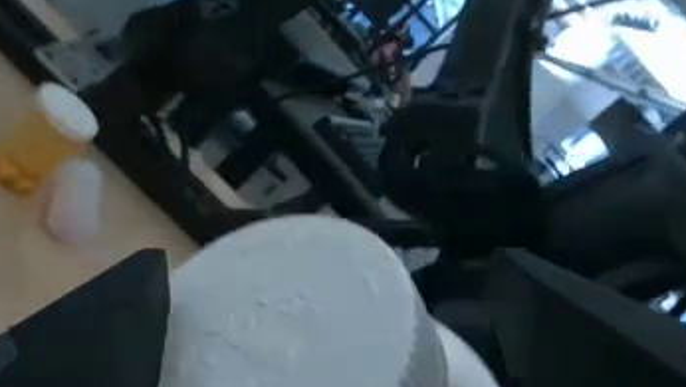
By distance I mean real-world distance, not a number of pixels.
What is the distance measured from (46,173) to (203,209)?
0.616 ft

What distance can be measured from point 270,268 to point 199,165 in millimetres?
641

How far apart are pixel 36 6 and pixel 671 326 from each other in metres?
0.712

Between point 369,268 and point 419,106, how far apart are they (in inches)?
10.51

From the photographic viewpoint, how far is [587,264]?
29.6 centimetres

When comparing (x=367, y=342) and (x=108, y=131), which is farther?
(x=108, y=131)

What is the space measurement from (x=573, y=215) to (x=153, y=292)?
243 millimetres

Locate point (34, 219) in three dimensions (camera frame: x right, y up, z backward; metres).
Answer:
(-0.208, -0.018, -0.414)

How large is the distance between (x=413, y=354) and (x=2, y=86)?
518mm

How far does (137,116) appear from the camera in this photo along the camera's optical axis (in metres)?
0.572

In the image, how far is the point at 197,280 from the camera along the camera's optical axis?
0.327ft

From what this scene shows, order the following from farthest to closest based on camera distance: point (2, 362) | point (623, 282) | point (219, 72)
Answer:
1. point (219, 72)
2. point (623, 282)
3. point (2, 362)

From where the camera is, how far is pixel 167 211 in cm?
58.4

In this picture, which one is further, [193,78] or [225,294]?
[193,78]

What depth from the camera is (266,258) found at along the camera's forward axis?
9.9 cm

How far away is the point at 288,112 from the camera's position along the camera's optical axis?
1.036 m

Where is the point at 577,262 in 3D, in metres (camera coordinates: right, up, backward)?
(0.103, -0.030, -0.297)

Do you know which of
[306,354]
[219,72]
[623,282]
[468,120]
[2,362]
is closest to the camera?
[2,362]

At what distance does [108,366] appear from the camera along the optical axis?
0.077 meters

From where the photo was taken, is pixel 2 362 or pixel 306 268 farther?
pixel 306 268

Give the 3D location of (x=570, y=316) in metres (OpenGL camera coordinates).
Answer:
(0.029, -0.016, -0.087)

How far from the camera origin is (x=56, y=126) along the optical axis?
40.1cm

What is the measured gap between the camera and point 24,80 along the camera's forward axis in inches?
21.00
